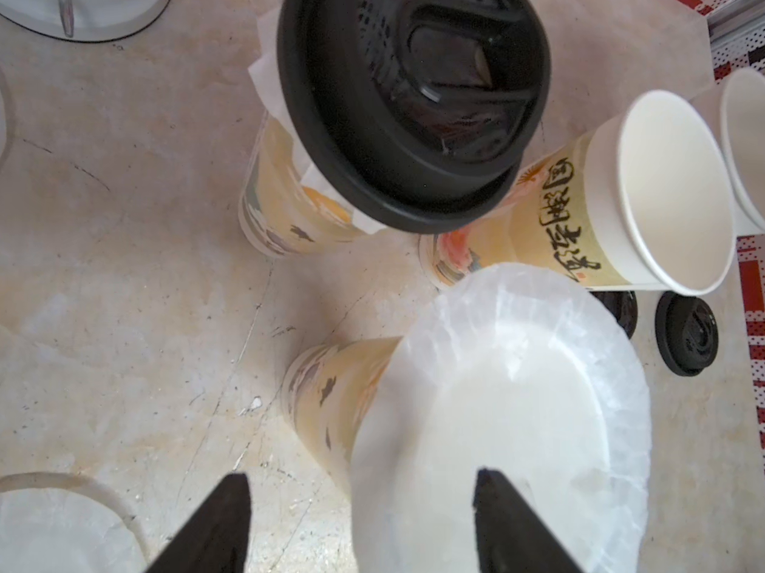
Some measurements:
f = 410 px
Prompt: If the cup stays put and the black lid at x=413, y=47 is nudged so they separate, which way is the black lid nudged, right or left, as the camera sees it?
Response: left

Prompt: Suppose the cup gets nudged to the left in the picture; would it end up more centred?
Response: yes

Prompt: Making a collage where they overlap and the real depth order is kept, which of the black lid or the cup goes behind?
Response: the cup

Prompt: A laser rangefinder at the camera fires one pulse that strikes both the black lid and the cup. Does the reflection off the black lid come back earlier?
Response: yes

